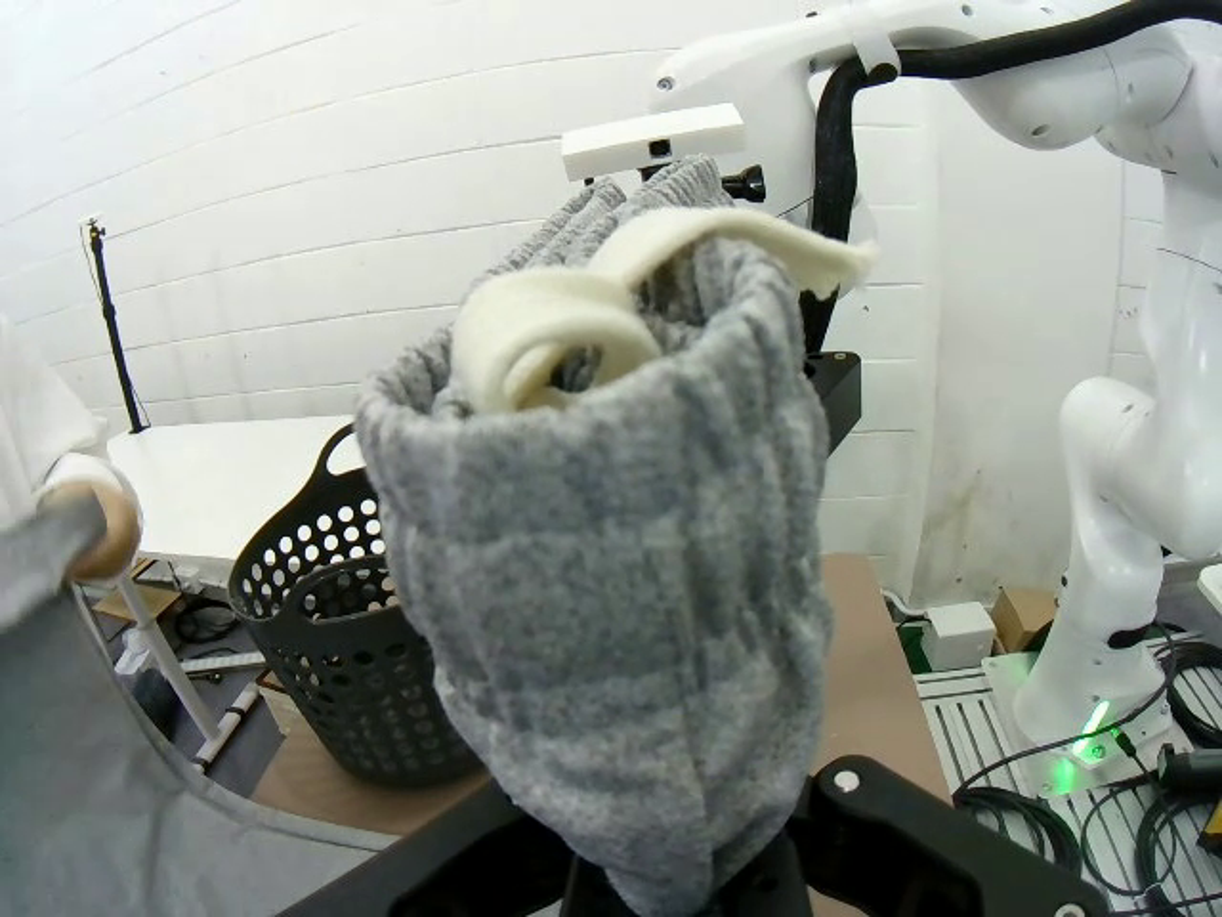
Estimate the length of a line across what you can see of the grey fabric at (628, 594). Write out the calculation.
Actual span ≈ 4.3 cm
Endpoints: (432, 644), (817, 547)
Span in pixels = √((817 − 432)² + (644 − 547)²) = 397 px
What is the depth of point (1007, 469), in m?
1.548
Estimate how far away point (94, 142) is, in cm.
145.6
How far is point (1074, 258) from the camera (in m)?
1.335
